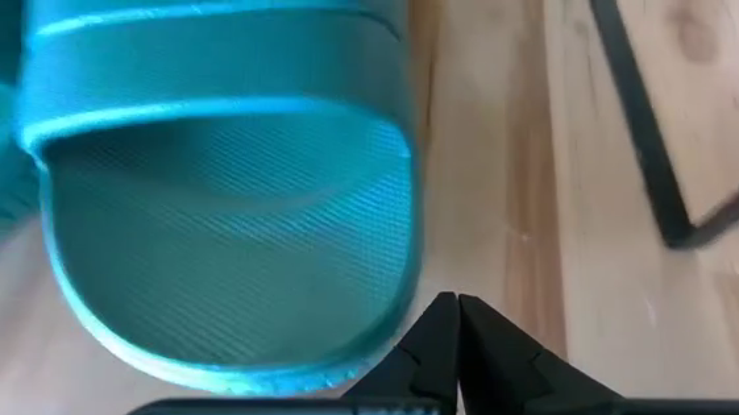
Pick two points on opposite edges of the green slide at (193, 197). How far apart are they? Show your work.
Physical span ≈ 9.7 cm
Opposite edges: (41, 197), (418, 197)
Span in the image = 418 - 41 = 377 px
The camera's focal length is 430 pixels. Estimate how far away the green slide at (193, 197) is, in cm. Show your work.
Depth = focal length * physical span / span in the image = 430 * 9.7 / 377 = 11.1 cm
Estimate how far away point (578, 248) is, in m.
0.14
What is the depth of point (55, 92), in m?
0.10
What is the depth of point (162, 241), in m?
0.11
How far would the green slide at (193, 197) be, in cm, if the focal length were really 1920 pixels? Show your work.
Depth = focal length * physical span / span in the image = 1920 * 9.7 / 377 = 49.4 cm
